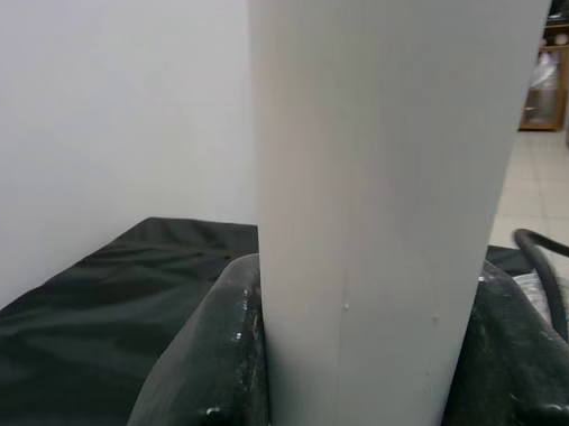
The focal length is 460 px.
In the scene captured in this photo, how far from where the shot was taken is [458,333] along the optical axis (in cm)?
6.4

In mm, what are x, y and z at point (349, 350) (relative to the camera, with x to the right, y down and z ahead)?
(9, 19, 62)

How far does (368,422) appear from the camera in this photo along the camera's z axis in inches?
2.62

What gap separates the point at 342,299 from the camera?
0.06 meters

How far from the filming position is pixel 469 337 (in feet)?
0.22

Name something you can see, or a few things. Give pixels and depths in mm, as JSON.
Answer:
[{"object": "leg", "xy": [385, 210], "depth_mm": 55}]

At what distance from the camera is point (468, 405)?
6.5 cm

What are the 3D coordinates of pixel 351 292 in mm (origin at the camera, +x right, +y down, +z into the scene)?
(9, 10, 60)

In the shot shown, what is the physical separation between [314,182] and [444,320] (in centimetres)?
2.7

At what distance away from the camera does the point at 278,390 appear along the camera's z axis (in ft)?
0.23

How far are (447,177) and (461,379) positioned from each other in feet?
0.11

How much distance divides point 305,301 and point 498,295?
0.099ft

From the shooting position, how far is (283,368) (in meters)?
0.07

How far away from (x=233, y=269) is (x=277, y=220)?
0.067ft

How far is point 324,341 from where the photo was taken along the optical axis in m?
0.06
